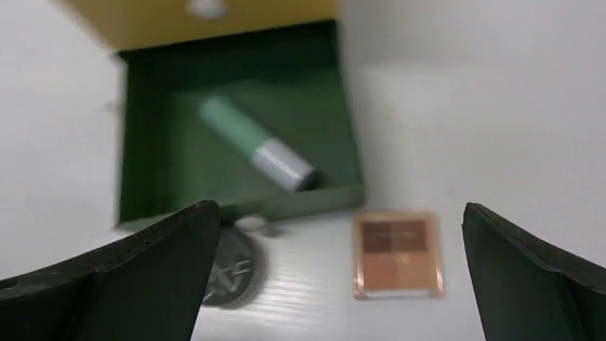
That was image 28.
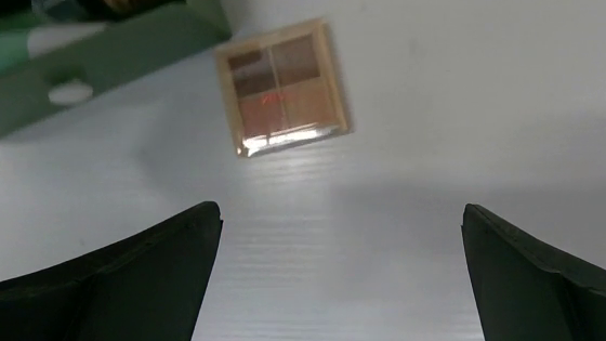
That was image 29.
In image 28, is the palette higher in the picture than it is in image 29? No.
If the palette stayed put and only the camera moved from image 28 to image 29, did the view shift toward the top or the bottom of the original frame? The bottom.
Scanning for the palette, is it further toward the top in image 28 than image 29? No.
